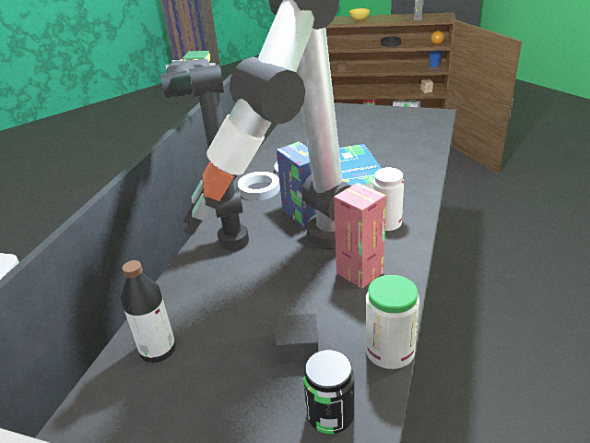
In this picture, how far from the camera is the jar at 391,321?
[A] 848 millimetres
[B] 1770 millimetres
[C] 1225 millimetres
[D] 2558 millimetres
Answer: A
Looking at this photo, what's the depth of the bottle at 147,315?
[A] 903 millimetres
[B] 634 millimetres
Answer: A
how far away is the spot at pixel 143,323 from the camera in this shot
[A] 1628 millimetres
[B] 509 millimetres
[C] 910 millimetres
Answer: C
